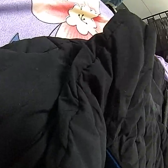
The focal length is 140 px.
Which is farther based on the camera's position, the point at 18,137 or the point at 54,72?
the point at 54,72

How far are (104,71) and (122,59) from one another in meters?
0.020

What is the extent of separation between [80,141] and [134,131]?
0.070 meters

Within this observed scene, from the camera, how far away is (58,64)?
3.92 inches

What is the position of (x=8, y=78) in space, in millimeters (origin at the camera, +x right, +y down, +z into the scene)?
(-47, -5, 77)

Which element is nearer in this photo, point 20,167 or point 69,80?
point 20,167

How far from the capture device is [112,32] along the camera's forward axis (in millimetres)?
111

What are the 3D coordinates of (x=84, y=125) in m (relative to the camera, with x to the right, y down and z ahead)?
(0.001, 0.024, 0.078)

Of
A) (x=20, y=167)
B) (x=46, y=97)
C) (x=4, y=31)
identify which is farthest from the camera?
(x=4, y=31)

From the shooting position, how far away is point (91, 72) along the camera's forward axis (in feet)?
0.317

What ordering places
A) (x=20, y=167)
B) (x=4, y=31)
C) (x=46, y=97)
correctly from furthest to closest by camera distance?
(x=4, y=31) > (x=46, y=97) > (x=20, y=167)

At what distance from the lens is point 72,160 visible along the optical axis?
0.207 feet

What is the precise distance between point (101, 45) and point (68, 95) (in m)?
0.054

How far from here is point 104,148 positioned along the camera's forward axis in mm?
87

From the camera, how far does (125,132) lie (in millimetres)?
112

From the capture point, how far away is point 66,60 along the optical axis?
0.355 ft

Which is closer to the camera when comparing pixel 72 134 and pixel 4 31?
pixel 72 134

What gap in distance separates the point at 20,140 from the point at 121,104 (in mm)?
75

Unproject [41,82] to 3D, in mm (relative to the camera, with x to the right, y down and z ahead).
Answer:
(-27, -1, 86)

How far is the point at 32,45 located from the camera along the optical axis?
110 mm

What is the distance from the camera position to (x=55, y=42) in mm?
122
